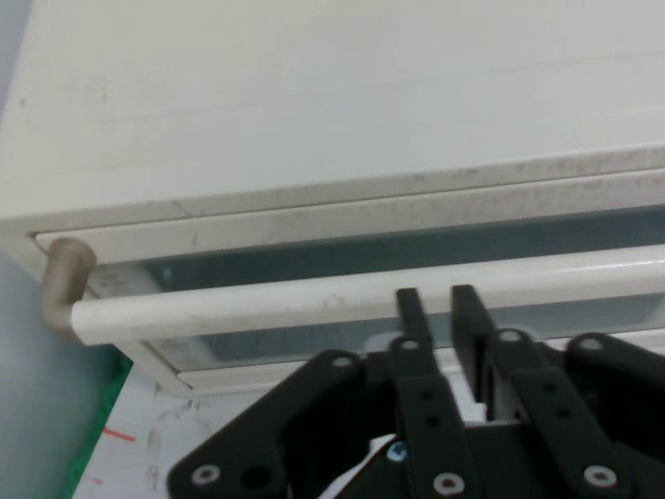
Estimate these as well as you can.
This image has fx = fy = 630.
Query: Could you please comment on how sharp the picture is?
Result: The picture is slightly soft, though the main shapes are still easy to make out.
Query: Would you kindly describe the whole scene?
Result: A black robotic gripper with visible screws is positioned in front of a white appliance-like object. The object has a long white bar with a grey end bracket running across its front, in front of a darker glassy panel. Below it is a pale surface with some red marks, and a bit of green shows at the lower left.
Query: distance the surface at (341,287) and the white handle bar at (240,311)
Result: 1.8 inches.
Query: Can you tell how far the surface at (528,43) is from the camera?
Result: 11.9 inches.
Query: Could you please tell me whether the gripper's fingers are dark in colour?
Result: Yes, they are black.
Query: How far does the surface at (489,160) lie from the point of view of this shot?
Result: 10.8 inches.
